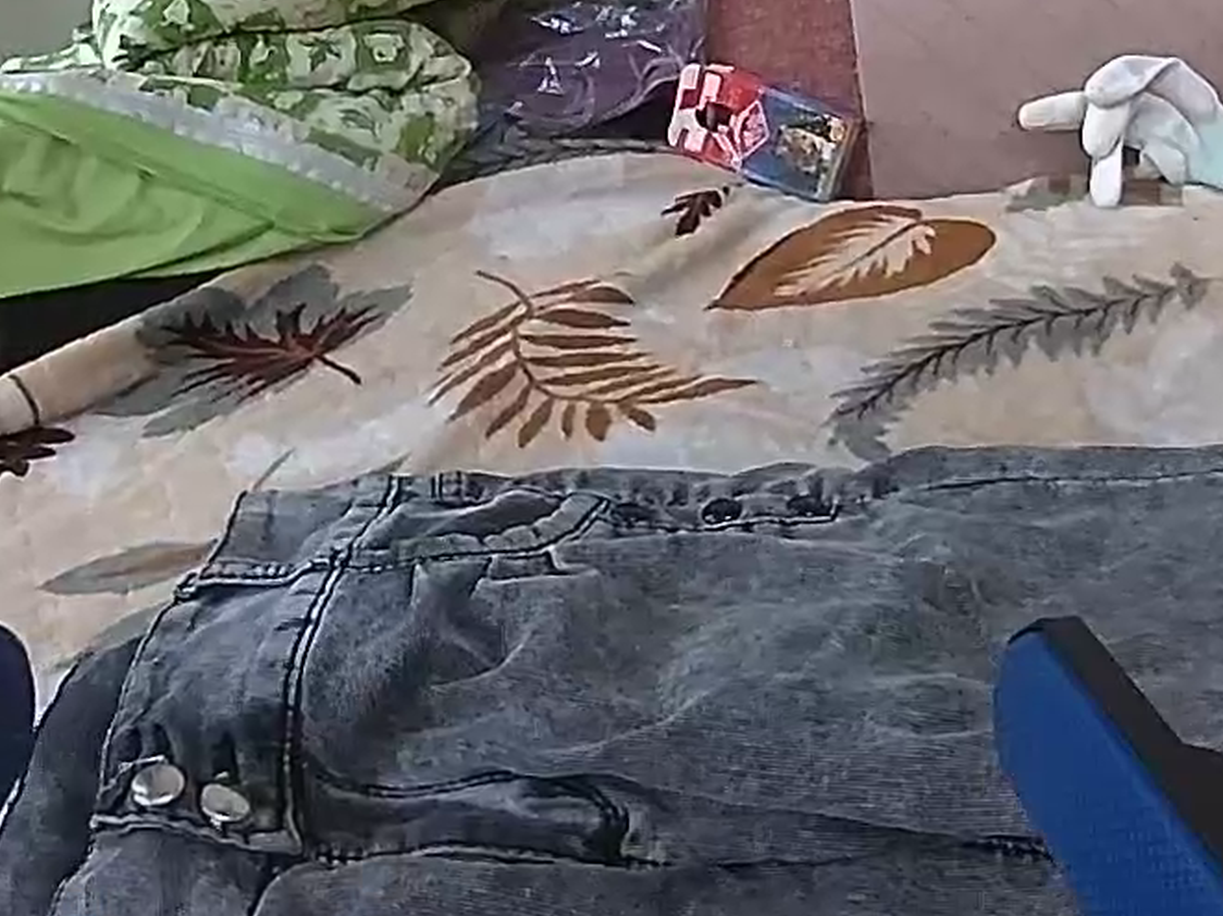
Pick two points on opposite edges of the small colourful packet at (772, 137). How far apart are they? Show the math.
Actual size: about 12.1 cm
Opposite edges: (675, 96), (847, 169)
Size in pixels = sqrt((847 - 675)^2 + (169 - 96)^2) = 187 px
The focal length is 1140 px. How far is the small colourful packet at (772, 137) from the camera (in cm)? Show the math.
Distance from the camera = focal length * actual size / size in pixels = 1140 * 12.1 / 187 = 73.8 cm
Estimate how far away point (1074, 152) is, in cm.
63.9
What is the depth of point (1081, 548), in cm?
35.5
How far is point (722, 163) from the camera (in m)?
0.708
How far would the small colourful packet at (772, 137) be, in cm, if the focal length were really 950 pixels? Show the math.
Distance from the camera = focal length * actual size / size in pixels = 950 * 12.1 / 187 = 61.5 cm
